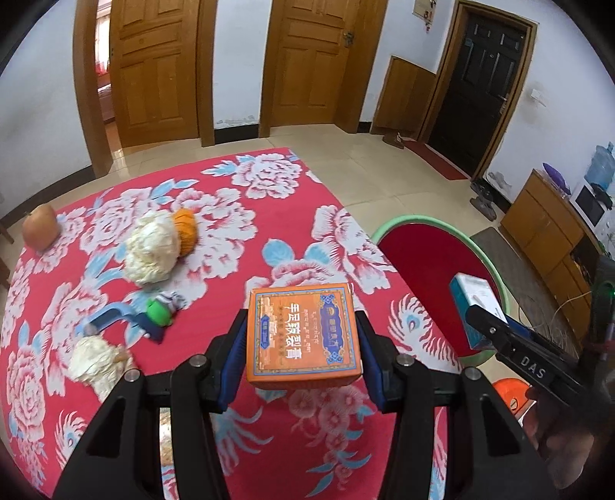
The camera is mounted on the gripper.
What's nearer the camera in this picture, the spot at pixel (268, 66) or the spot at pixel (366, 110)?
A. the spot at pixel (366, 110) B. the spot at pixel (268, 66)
B. the spot at pixel (268, 66)
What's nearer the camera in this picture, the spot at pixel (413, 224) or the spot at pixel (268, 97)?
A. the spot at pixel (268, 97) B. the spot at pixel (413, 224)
B. the spot at pixel (413, 224)
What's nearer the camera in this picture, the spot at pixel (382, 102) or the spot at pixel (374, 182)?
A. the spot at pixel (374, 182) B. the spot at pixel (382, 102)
A. the spot at pixel (374, 182)
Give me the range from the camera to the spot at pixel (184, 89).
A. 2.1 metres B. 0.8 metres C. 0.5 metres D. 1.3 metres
D. 1.3 metres
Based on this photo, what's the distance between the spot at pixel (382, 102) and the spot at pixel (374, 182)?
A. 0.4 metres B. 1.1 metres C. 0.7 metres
B. 1.1 metres
